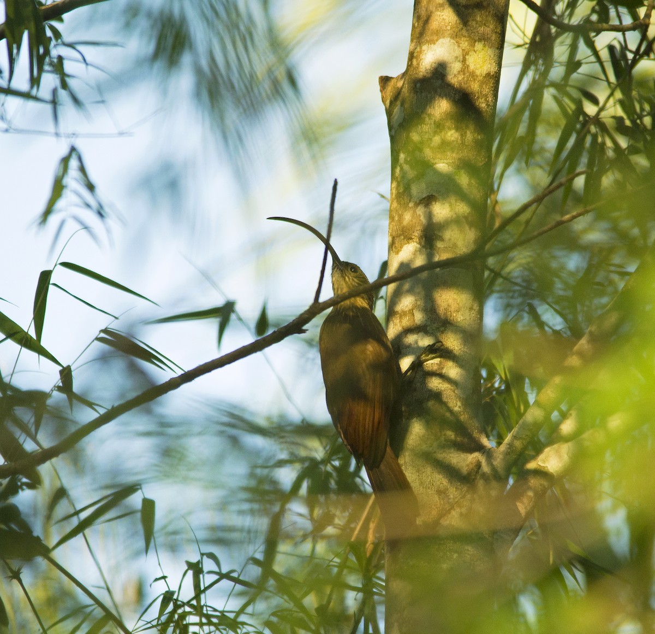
Does the bird at pixel <363, 387> lie farther from the camera than pixel <425, 388>? yes
Pixel <17, 541> — depth? (in cm) 75.9 centimeters
depth of the green leaf at pixel <102, 279>
(in cm) 84.0 centimeters
How far from the camera would you say pixel <441, 346> is? (in cm) 75.9 centimeters
